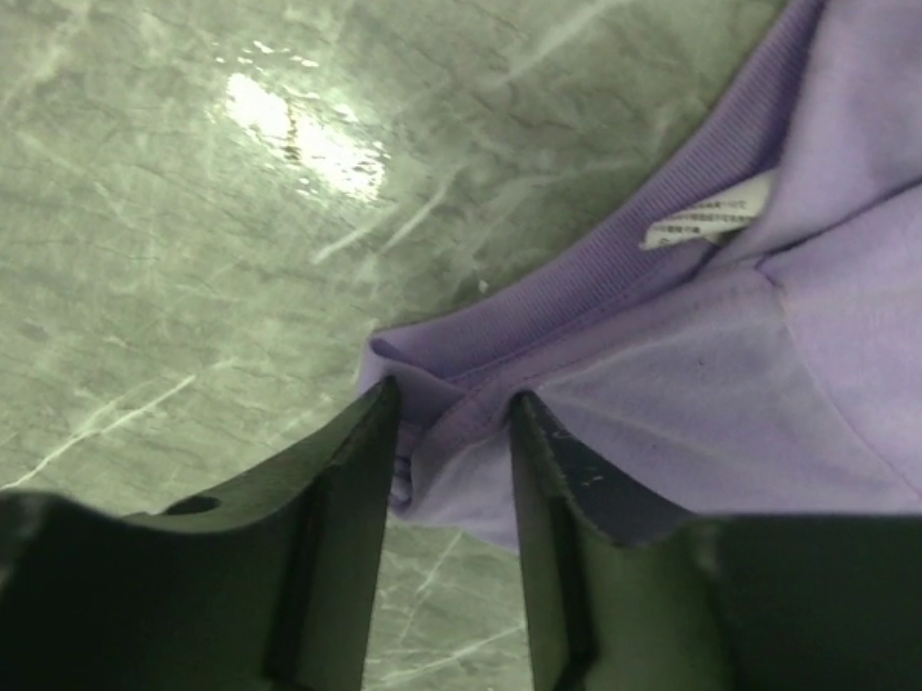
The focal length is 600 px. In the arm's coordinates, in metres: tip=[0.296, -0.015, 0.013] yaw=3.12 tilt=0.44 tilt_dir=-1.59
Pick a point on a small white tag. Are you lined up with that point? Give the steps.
Small white tag: at (730, 210)
Going straight down, the gripper lands at: (452, 397)
Gap right in the image ≈ 0.055 m
Gap up in the image ≈ 0.050 m
Image right, in the arm's axes = (cos(yaw), sin(yaw)) = (cos(3.12), sin(3.12)) = (-1.000, 0.022)
Image up, in the arm's axes = (-sin(yaw), cos(yaw)) = (-0.022, -1.000)
Move = gap right × image right + gap up × image up = 0.055 × (-1.000, 0.022) + 0.050 × (-0.022, -1.000) = (-0.056, -0.049) m
Target = tip + move = (0.296, -0.015) + (-0.056, -0.049) = (0.240, -0.064) m
Distance to move = √((-0.056)² + (-0.049)²) = 0.074 m
Lined up (within 0.02 m)? 0.074 ≥ 0.02, so no
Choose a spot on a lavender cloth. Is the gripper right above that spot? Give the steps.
Lavender cloth: at (784, 368)
Going straight down, the gripper lands at: (452, 397)
Gap right in the image ≈ 0.077 m
Gap up in the image ≈ 0.013 m
Image right, in the arm's axes = (cos(yaw), sin(yaw)) = (cos(3.12), sin(3.12)) = (-1.000, 0.022)
Image up, in the arm's axes = (-sin(yaw), cos(yaw)) = (-0.022, -1.000)
Move = gap right × image right + gap up × image up = 0.077 × (-1.000, 0.022) + 0.013 × (-0.022, -1.000) = (-0.077, -0.011) m
Target = tip + move = (0.296, -0.015) + (-0.077, -0.011) = (0.219, -0.026) m
Distance to move = √((-0.077)² + (-0.011)²) = 0.078 m
Lined up (within 0.02 m)? 0.078 ≥ 0.02, so no
